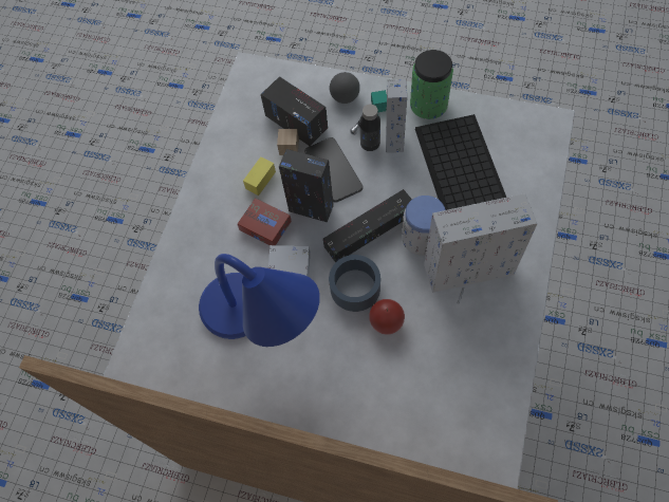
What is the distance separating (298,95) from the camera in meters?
1.437

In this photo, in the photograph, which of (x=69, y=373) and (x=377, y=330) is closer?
(x=69, y=373)

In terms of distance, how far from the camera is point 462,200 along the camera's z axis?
1379mm

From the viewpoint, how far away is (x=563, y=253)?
2119mm

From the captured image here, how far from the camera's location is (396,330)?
1.249 m

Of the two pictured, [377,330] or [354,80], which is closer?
[377,330]

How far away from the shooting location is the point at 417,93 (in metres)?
1.420

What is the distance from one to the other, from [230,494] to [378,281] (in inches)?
36.00

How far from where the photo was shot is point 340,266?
130.2 cm

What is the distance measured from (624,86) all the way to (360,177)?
1392 mm

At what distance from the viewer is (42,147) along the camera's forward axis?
7.850ft

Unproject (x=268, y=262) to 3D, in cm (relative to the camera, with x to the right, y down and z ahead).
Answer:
(-12.6, 2.2, 132.5)

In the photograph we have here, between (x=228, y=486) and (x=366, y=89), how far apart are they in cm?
111.6

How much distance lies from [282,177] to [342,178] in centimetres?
18.3

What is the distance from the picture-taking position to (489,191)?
138.2cm

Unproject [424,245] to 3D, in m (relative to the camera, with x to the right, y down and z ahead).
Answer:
(0.170, -0.010, 1.302)

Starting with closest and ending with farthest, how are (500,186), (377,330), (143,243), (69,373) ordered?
(69,373) → (377,330) → (500,186) → (143,243)

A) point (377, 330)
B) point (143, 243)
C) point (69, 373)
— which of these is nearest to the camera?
point (69, 373)

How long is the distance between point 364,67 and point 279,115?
1.102 m

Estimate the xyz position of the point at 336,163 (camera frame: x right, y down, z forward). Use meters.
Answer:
(0.005, -0.184, 1.440)

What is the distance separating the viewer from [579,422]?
1898 mm

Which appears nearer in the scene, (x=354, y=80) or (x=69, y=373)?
(x=69, y=373)

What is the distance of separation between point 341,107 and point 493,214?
20.11 inches
